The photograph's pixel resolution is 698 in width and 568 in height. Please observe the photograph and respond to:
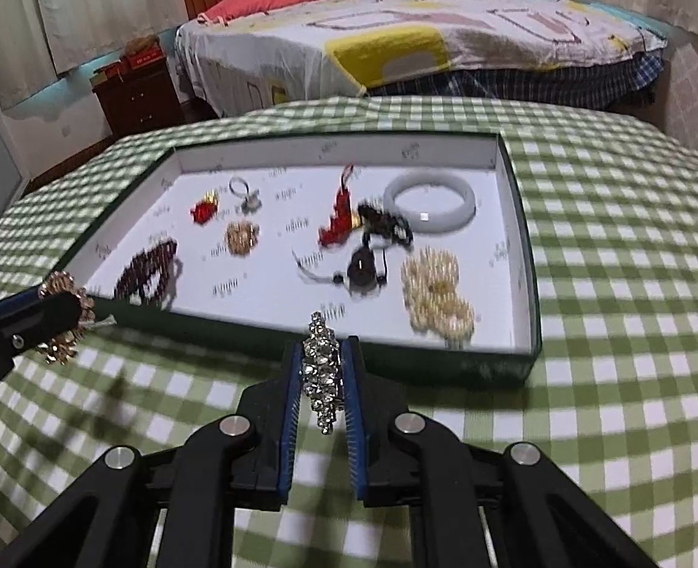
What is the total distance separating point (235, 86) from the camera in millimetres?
968

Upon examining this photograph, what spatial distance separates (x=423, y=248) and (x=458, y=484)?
0.19 metres

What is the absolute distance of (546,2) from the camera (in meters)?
0.98

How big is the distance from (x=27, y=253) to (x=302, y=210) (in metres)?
0.35

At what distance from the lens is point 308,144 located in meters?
0.32

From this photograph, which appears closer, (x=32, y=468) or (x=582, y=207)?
(x=32, y=468)

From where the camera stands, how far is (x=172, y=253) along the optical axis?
0.25 metres

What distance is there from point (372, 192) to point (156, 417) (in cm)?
22.5

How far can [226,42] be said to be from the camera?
0.93 meters

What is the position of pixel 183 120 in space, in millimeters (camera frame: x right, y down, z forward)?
(-974, -962, 1920)

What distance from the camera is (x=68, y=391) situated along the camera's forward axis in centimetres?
19.2

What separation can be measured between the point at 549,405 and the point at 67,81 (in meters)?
2.69

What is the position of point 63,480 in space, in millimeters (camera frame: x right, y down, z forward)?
(-160, 118, 147)

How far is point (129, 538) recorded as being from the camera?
1.84 inches

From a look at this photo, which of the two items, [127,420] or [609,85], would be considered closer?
[127,420]

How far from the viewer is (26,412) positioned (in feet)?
0.59

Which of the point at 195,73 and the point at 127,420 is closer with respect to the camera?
the point at 127,420

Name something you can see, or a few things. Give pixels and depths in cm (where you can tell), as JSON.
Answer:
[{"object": "gold brooch", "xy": [86, 310], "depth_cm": 14.4}, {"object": "bed", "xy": [393, 42], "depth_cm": 50.4}, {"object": "white bangle", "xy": [430, 205]}, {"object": "black pendant", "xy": [362, 269], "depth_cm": 22.0}, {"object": "silver rhinestone brooch", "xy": [324, 368], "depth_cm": 12.4}, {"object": "green checked table", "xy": [638, 331]}]
